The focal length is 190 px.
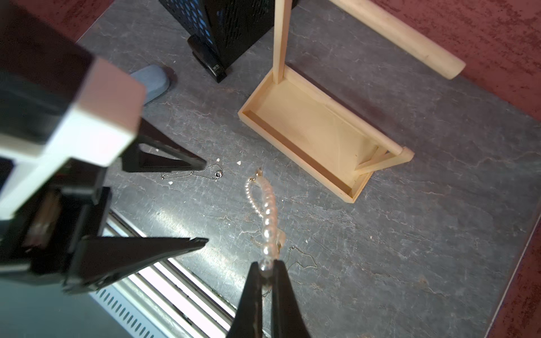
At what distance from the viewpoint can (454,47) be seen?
0.43 meters

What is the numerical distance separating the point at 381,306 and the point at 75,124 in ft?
1.73

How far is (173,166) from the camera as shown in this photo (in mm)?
192

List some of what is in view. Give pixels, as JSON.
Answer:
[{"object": "thin chain", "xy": [190, 173]}]

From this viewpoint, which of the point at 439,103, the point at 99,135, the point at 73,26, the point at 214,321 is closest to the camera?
the point at 99,135

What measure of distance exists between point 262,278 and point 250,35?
491 millimetres

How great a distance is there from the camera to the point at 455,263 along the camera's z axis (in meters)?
0.40

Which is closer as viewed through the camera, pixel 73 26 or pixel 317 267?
pixel 317 267

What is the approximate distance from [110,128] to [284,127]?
1.291ft

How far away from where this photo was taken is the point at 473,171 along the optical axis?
0.43 metres

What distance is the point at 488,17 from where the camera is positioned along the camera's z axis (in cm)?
36.4

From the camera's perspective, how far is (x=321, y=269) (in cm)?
40.1

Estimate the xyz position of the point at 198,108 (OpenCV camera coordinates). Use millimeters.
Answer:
(-164, -128, 454)

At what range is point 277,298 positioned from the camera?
0.07 m

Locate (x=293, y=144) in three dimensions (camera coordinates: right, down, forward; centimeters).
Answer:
(6.0, -4.6, 43.9)

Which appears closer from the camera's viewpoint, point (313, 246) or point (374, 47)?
point (313, 246)

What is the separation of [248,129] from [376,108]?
310 millimetres

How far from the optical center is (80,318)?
38.6 centimetres
